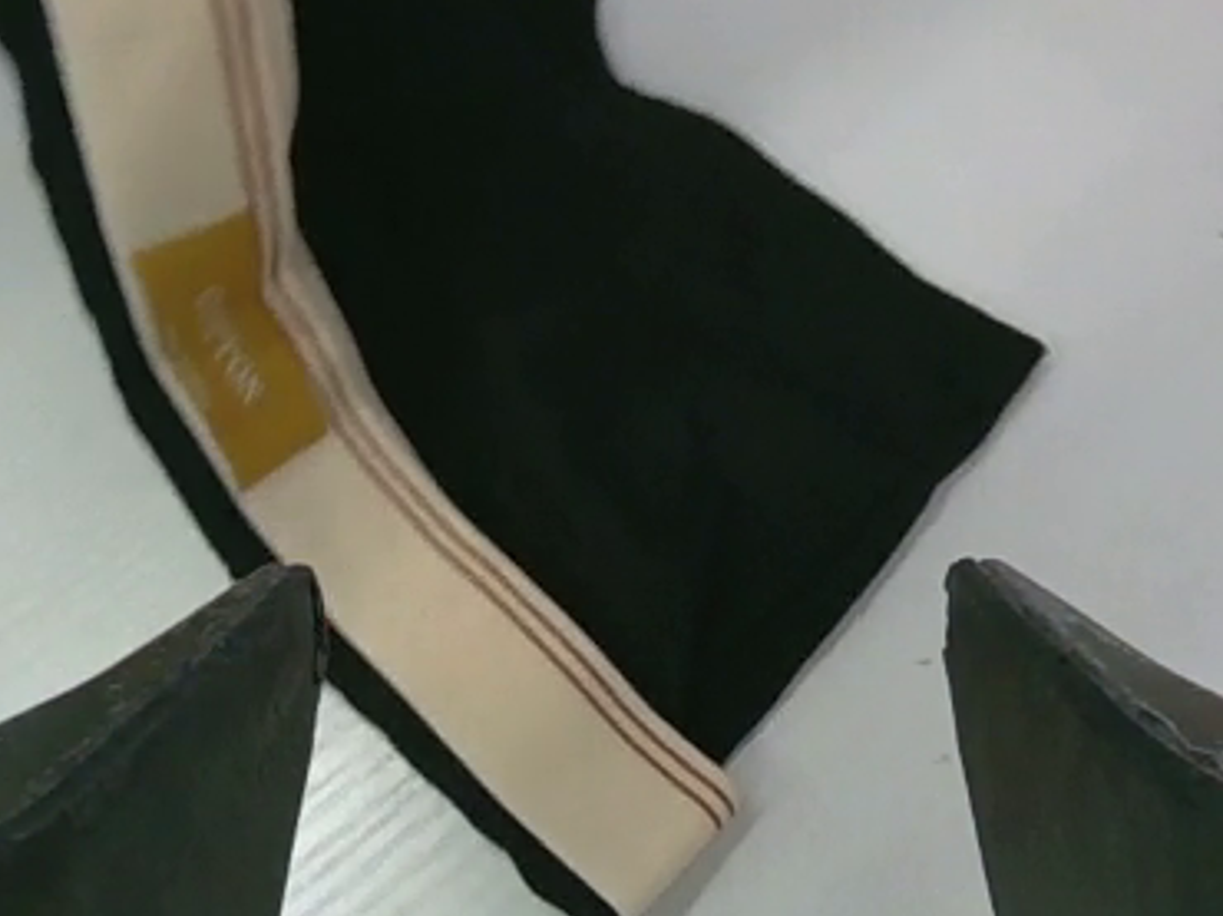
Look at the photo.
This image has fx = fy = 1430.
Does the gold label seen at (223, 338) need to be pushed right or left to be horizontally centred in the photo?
right
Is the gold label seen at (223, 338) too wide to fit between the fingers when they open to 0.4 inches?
Yes
